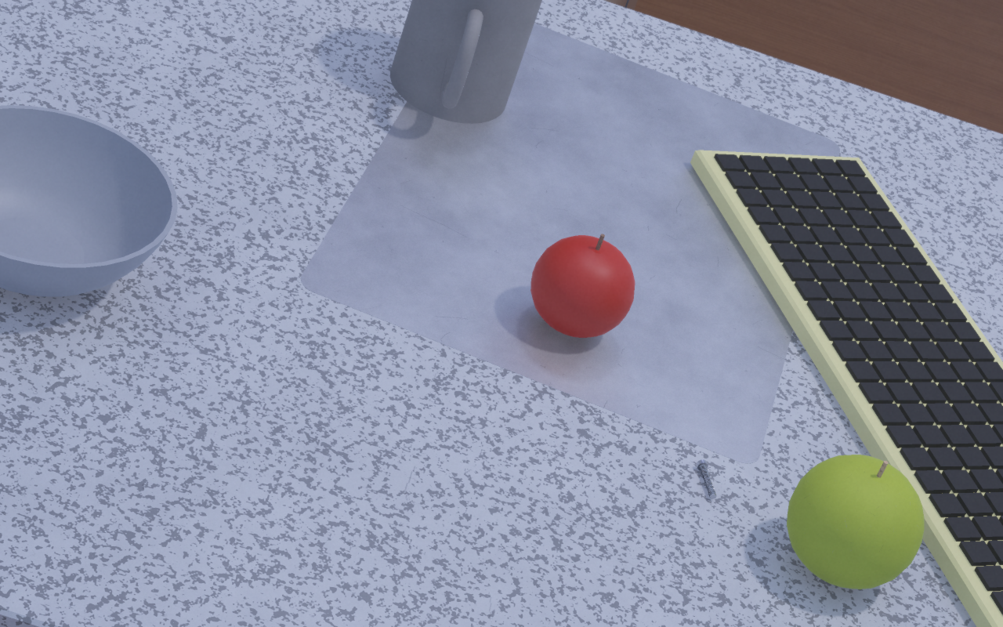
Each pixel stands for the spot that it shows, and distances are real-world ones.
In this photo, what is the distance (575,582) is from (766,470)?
0.17 meters

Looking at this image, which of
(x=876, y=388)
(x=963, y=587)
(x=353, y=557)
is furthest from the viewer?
(x=876, y=388)

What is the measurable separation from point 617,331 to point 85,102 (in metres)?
0.35

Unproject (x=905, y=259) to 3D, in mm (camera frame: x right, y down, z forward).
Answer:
(262, -35, 1502)

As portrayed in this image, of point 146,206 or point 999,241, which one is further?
point 999,241

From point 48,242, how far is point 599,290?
0.31 meters

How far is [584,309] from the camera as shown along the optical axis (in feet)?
4.35

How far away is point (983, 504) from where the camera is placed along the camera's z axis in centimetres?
131.9

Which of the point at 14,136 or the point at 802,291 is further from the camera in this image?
the point at 802,291

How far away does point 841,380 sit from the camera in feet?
4.53

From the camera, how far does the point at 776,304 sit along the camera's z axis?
144.9 cm

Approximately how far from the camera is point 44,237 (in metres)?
1.28

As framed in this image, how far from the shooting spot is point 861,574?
4.000 ft

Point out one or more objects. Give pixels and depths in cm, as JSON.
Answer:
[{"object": "keyboard", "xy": [881, 343], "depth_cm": 141.8}, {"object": "mug", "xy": [462, 56], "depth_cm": 143.9}]

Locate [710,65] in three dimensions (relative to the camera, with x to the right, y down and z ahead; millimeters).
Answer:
(150, -179, 1666)

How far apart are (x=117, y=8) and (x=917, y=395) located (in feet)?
1.86

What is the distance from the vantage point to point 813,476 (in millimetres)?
1235

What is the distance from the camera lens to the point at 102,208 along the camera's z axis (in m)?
1.30
